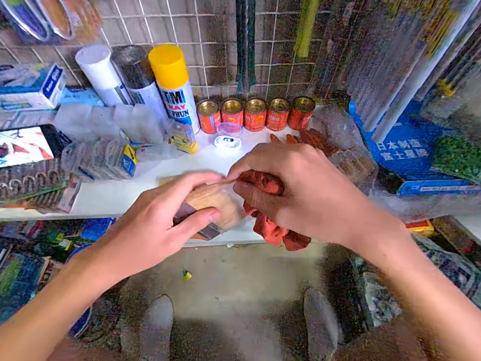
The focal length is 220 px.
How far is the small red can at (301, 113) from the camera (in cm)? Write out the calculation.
Endpoints: (307, 96), (295, 130)
Actual size ~ 9.1 cm
Apparent size = sqrt((307 - 295)**2 + (130 - 96)**2) = 36 px
Depth = focal length * actual size / apparent size = 220 * 9.1 / 36 = 55.6 cm
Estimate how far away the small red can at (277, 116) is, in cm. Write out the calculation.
Endpoints: (280, 98), (274, 131)
Actual size ~ 8.8 cm
Apparent size = sqrt((280 - 274)**2 + (131 - 98)**2) = 34 px
Depth = focal length * actual size / apparent size = 220 * 8.8 / 34 = 56.9 cm
